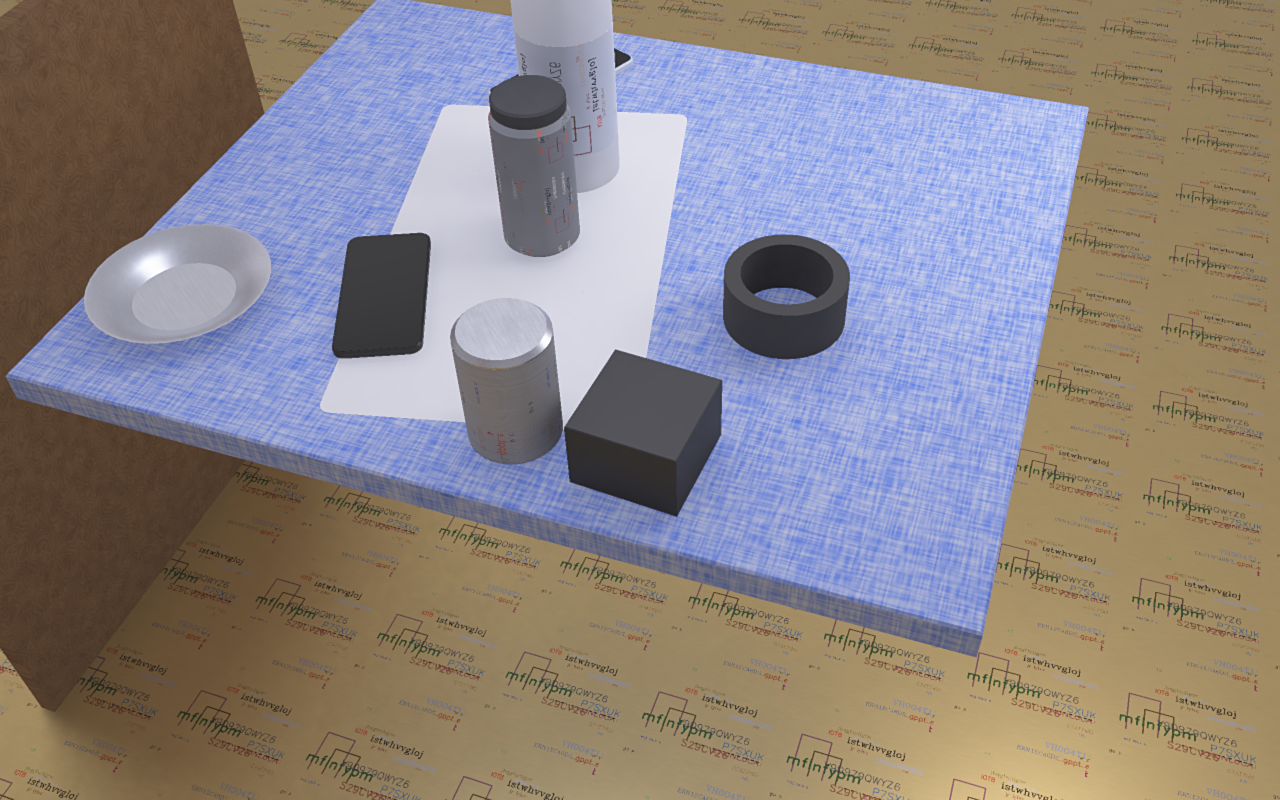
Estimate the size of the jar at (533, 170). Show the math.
Actual span ≈ 15.8 cm
Edges: (525, 75), (542, 256)
Span in the image = √((542 - 525)² + (256 - 75)²) = 182 px
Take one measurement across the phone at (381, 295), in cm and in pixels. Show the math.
Actual span ≈ 7.6 cm
Edges: (340, 292), (426, 299)
Span in the image = √((426 - 340)² + (299 - 292)²) = 86 px
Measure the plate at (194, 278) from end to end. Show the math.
Actual span ≈ 15.8 cm
Edges: (85, 309), (269, 258)
Span in the image = √((269 - 85)² + (309 - 258)²) = 191 px
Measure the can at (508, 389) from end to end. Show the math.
Actual span ≈ 12.5 cm
Edges: (497, 298), (517, 463)
Span in the image = √((517 - 497)² + (463 - 298)²) = 166 px
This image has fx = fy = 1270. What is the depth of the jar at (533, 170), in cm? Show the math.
Distance = focal length · actual span / span in the image = 1270 · 15.8 / 182 = 110.3 cm
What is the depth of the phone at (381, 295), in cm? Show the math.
Distance = focal length · actual span / span in the image = 1270 · 7.6 / 86 = 112.2 cm
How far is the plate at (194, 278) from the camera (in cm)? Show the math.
Distance = focal length · actual span / span in the image = 1270 · 15.8 / 191 = 105.1 cm
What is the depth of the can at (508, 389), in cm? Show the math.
Distance = focal length · actual span / span in the image = 1270 · 12.5 / 166 = 95.6 cm
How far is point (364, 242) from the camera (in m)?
1.150
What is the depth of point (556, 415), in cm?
95.9
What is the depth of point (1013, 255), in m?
1.123
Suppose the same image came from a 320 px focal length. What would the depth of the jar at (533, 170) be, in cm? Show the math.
Distance = focal length · actual span / span in the image = 320 · 15.8 / 182 = 27.8 cm
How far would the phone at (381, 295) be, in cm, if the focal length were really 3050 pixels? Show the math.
Distance = focal length · actual span / span in the image = 3050 · 7.6 / 86 = 269.5 cm
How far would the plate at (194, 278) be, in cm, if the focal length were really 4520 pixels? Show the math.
Distance = focal length · actual span / span in the image = 4520 · 15.8 / 191 = 373.9 cm
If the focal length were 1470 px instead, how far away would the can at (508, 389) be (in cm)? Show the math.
Distance = focal length · actual span / span in the image = 1470 · 12.5 / 166 = 110.7 cm
